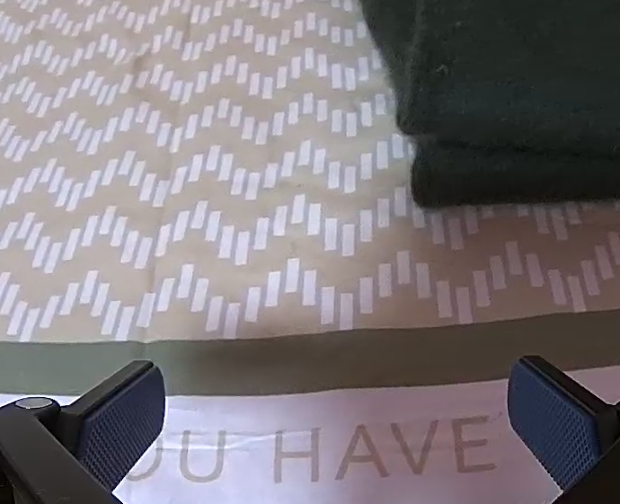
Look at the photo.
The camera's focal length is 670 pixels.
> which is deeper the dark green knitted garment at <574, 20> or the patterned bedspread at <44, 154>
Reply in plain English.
The patterned bedspread.
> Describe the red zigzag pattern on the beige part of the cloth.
The zigzag pattern on the beige part is white, not red, and is made up of short bars.
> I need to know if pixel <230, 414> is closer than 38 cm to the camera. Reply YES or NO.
YES
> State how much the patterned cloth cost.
I can't tell what the cloth cost from a photo.
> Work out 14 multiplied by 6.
14 multiplied by 6 is 84.
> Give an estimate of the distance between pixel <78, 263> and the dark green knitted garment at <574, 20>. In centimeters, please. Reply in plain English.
They're about 21.9 cm apart.
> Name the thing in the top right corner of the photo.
Folded dark green fabric
